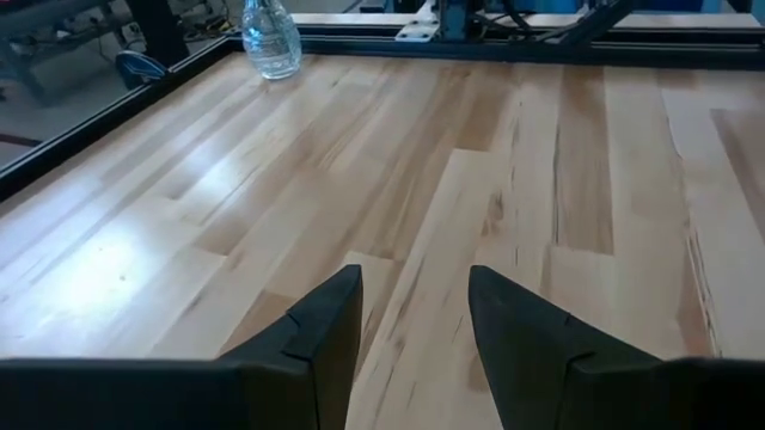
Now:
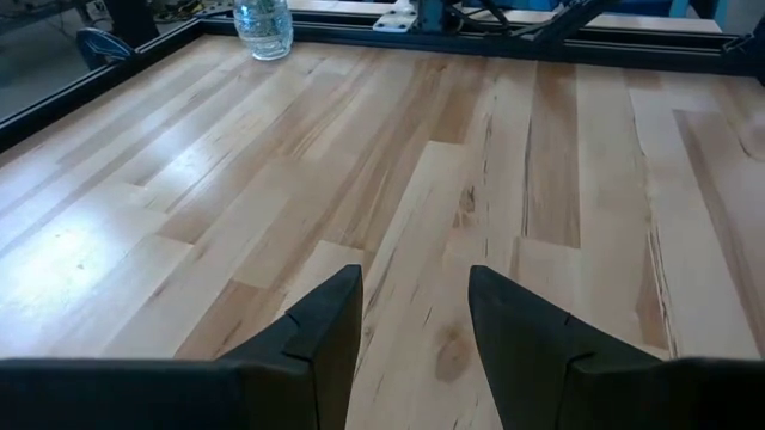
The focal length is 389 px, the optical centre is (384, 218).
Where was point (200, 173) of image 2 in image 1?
[231, 186]
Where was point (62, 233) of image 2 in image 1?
[105, 246]
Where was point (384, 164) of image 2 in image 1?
[410, 173]
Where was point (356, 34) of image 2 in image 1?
[379, 45]
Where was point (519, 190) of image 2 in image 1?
[548, 196]
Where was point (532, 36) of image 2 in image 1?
[557, 40]
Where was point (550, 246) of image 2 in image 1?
[582, 253]
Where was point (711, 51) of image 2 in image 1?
[750, 47]
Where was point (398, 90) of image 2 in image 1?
[422, 99]
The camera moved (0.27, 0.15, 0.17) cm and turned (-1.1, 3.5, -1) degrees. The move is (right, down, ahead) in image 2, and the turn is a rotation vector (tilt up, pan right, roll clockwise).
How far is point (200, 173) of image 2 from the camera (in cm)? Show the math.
In image 1: (231, 186)
Lens distortion: small
Corrected for the turn = (231, 186) rotated by (1.1, -3.5, 1) degrees = (203, 175)
Shift in x = 203 − 200 = 3 px, too small to triangulate
Depth ≈ 34.3 cm
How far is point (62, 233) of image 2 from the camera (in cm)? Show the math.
In image 1: (105, 246)
Lens distortion: small
Corrected for the turn = (105, 246) rotated by (1.1, -3.5, 1) degrees = (67, 234)
Shift in x = 67 − 62 = 5 px, too small to triangulate
Depth ≈ 29.8 cm
